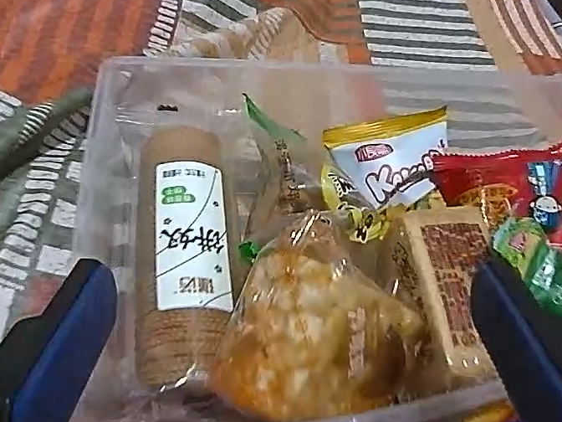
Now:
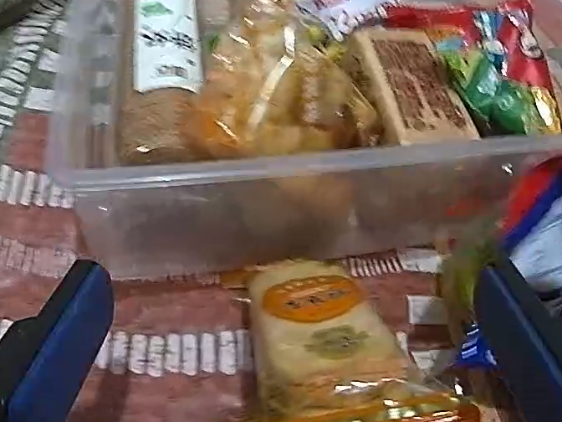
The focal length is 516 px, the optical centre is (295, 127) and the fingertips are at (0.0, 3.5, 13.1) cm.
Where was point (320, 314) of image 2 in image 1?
out of view
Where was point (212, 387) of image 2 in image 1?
out of view
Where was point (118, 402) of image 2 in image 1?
out of view
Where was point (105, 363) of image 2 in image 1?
out of view
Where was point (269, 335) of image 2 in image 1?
out of view
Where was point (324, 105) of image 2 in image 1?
[368, 339]
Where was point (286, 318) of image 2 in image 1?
out of view
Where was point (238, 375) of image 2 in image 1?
out of view
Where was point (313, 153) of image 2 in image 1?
[355, 413]
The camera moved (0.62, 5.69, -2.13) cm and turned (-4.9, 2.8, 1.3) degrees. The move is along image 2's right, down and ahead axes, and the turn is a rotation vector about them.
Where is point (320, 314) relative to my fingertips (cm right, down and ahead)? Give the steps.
Same point in image 1: out of view, so can't triangulate
Depth ≈ 14.0 cm
Right of the camera ≈ 0.7 cm
Down from the camera ≈ 5.3 cm
Offset = (right, down, depth) - fingertips = (0.7, 5.3, 14.0) - (0.0, 3.5, 13.1) = (0.7, 1.8, 0.9) cm
Is that point where the fingertips would close? no
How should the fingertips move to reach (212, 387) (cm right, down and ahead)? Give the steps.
Same point in image 1: out of view, so can't triangulate
Depth ≈ 15.8 cm
Right of the camera ≈ -2.9 cm
Down from the camera ≈ 8.8 cm
Offset = (right, down, depth) - fingertips = (-2.9, 8.8, 15.8) - (0.0, 3.5, 13.1) = (-2.9, 5.3, 2.7) cm
Is that point where the fingertips would close? no
